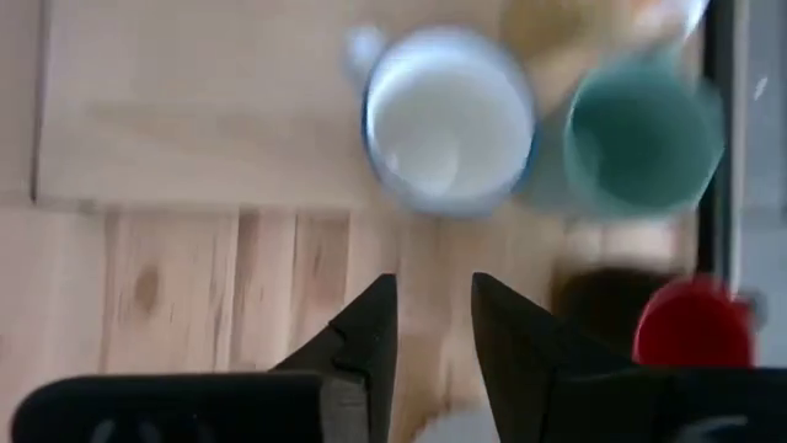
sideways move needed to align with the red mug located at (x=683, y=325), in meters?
right 0.191
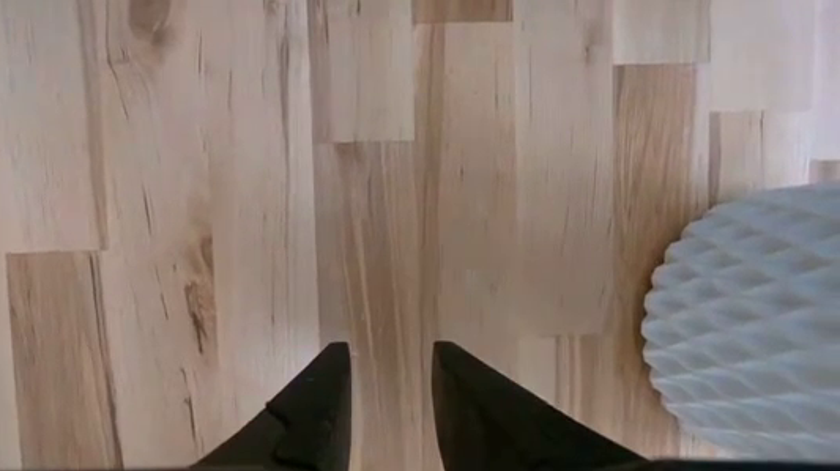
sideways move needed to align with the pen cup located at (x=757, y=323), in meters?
right 0.123
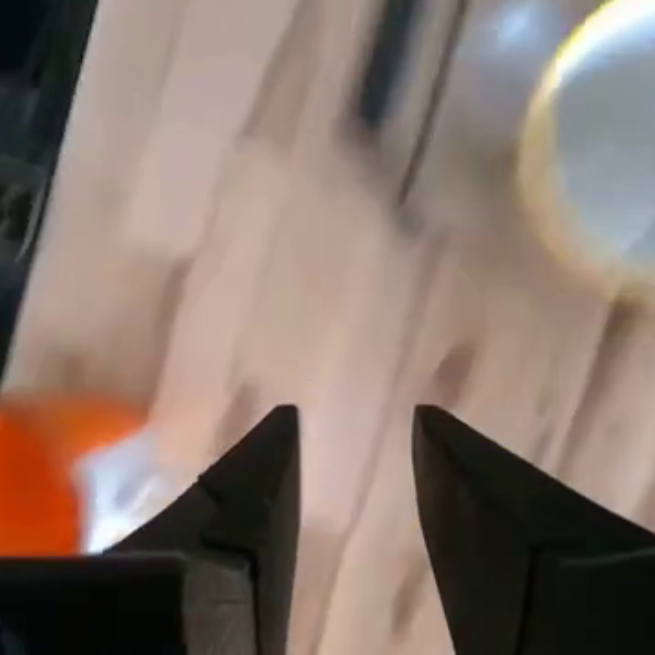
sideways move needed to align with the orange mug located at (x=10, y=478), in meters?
left 0.141
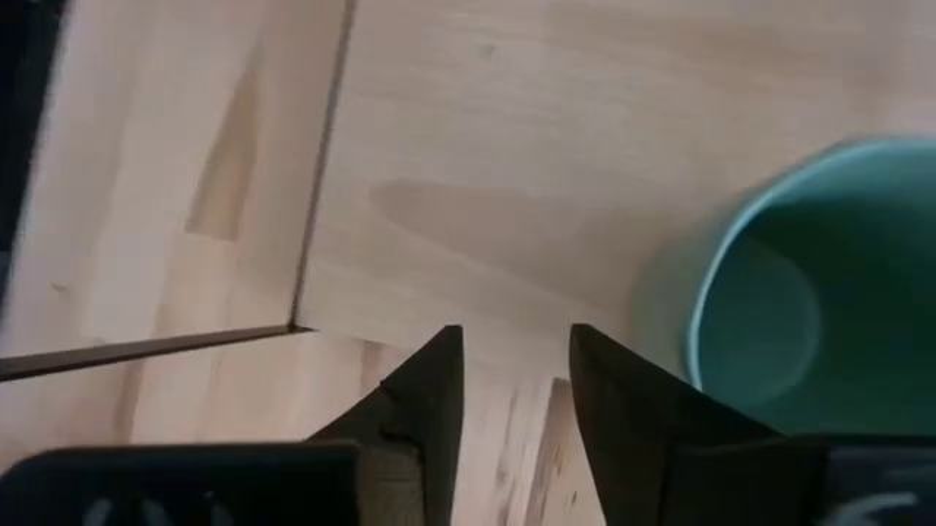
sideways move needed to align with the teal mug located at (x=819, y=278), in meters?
right 0.120
